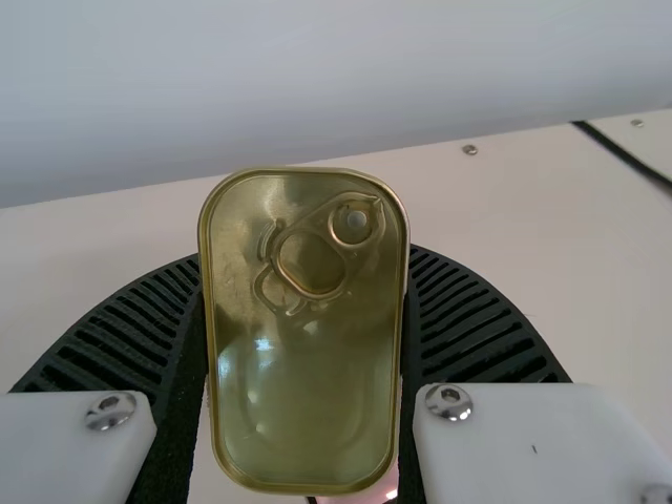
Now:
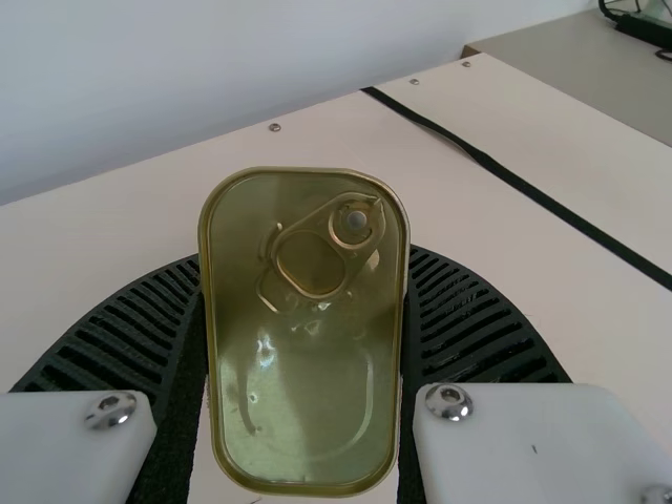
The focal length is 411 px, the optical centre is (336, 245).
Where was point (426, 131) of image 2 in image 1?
[662, 190]
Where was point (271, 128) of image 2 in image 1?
[464, 150]
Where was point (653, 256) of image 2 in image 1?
out of view
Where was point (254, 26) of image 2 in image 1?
[474, 24]
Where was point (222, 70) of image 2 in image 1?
[420, 71]
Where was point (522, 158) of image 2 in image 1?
out of view
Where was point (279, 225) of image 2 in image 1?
moved
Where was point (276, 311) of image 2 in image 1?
moved
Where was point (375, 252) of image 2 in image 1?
moved
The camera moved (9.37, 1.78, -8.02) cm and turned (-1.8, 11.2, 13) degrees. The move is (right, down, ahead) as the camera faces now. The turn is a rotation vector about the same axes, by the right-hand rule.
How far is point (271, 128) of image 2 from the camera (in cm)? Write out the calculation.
In image 1: (464, 150)
Lens distortion: small
Corrected for the turn = (464, 150) rotated by (1.8, -11.2, -13) degrees = (356, 123)
Shift in x = 356 − 271 = 85 px
Pixels from centre = 356 − 336 = 20 px
Depth = (focal length × move right − pixels from centre × move ahead) ÷ shift = (411 × 9.37 − 20 × (-8.02)) ÷ 85 = (3851.07 − (-160.4)) ÷ 85 = 4011.47 ÷ 85 = 47.2 cm
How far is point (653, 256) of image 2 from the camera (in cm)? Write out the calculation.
In image 1: out of view, so can't triangulate
Depth ≈ 41.2 cm
